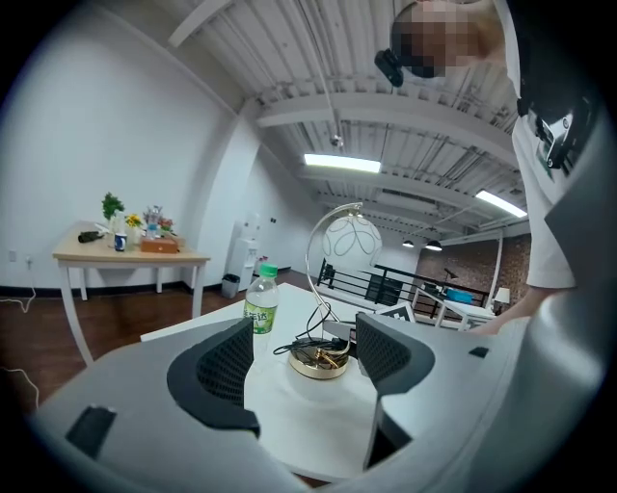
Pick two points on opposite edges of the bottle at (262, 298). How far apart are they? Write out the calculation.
True span ≈ 5.7 cm
Edges: (245, 298), (278, 298)
Span in pixels = 278 - 245 = 33 px
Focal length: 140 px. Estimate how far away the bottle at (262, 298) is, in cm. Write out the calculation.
Depth = focal length × true span / span in pixels = 140 × 5.7 / 33 = 24.2 cm
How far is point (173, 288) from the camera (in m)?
1.56
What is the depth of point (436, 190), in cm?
252.1
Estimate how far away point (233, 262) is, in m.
2.29
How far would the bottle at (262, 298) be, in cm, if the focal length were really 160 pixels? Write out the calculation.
Depth = focal length × true span / span in pixels = 160 × 5.7 / 33 = 27.6 cm
